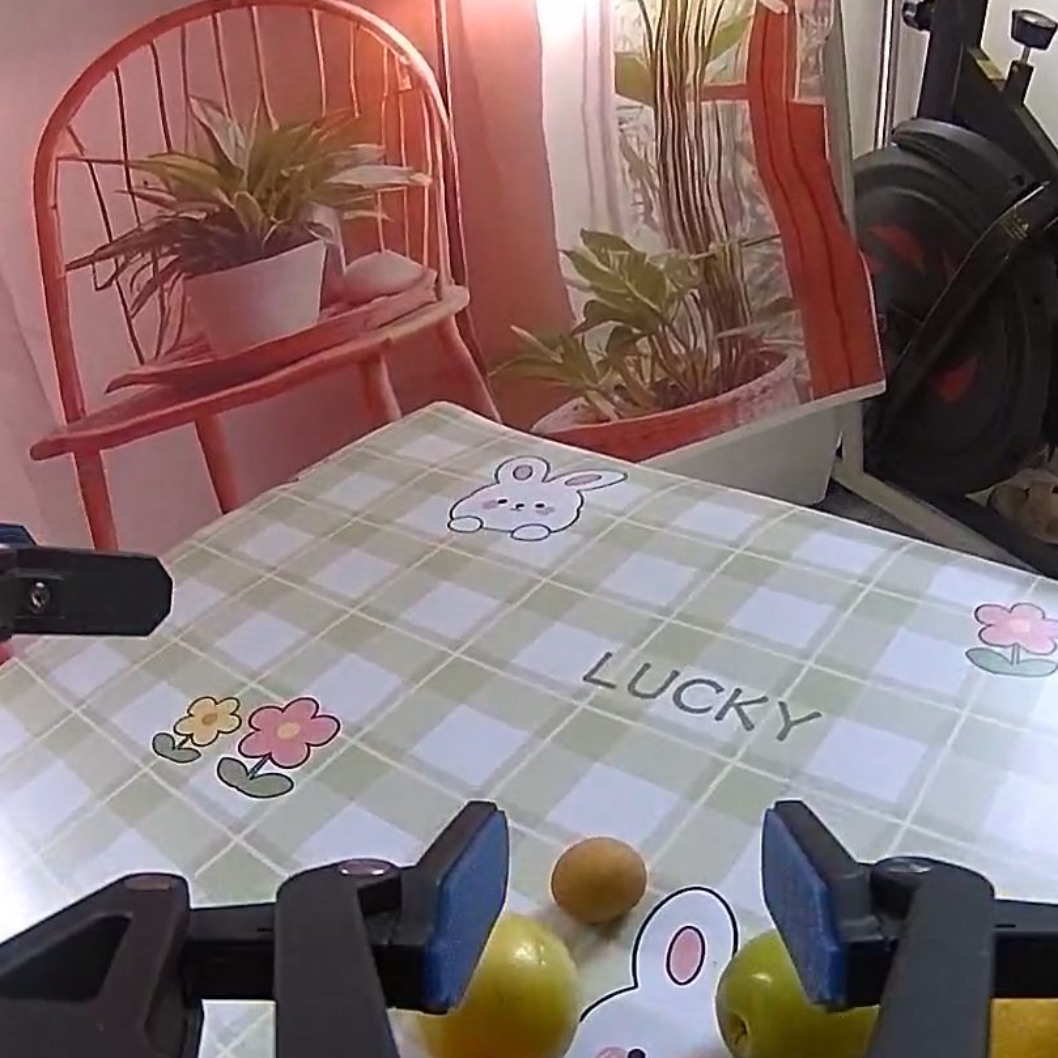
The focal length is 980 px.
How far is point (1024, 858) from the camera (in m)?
0.278
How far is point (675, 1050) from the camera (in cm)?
23.9
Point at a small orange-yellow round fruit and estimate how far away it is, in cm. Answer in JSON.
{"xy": [602, 879], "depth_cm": 26.9}
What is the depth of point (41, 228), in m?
0.673
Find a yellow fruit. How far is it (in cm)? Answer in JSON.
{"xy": [514, 1022], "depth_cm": 21.8}
